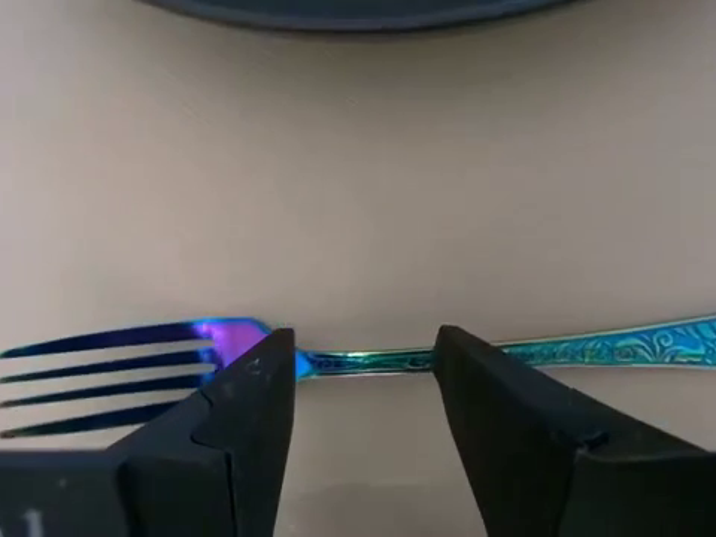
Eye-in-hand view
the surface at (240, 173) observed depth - 11.8cm
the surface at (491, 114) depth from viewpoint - 11.3cm
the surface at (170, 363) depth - 12.0cm
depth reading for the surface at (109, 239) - 12.0cm
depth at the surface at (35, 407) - 12.3cm
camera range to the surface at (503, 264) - 11.4cm
